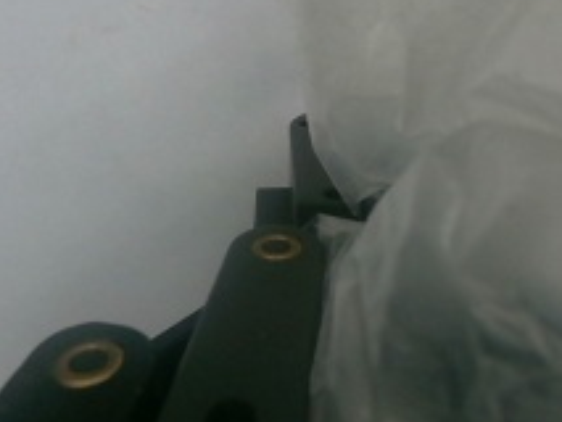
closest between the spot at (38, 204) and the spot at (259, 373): The spot at (259, 373)
